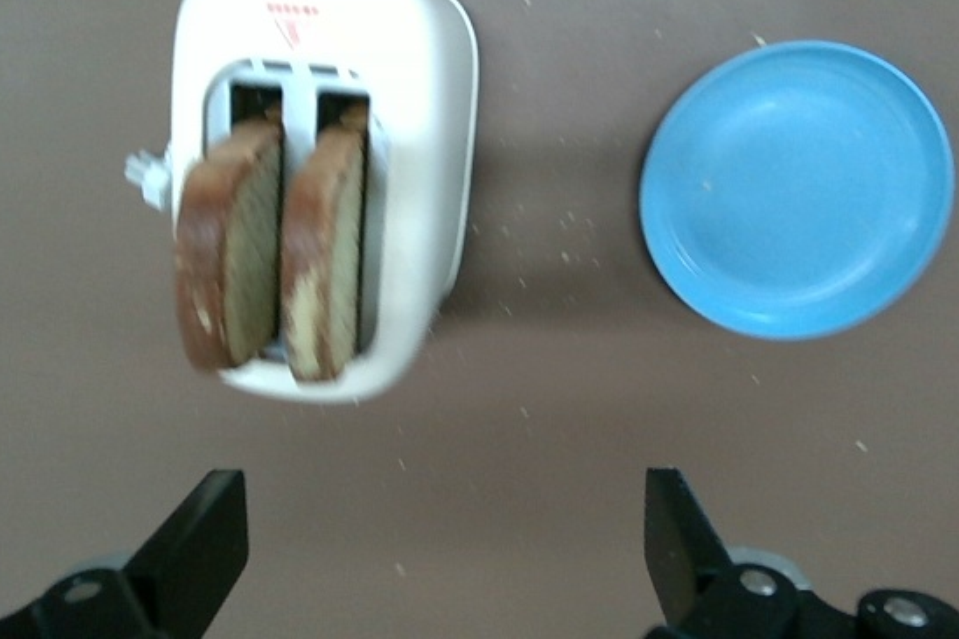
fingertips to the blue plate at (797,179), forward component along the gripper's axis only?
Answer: about 11.8 inches
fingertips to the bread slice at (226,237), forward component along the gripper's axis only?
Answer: about 4.1 inches
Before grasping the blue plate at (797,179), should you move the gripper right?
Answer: yes
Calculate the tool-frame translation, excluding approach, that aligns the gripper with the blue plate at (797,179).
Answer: right: 8.5 inches, up: 2.7 inches
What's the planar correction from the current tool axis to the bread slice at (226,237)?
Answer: left: 3.7 inches, up: 1.9 inches
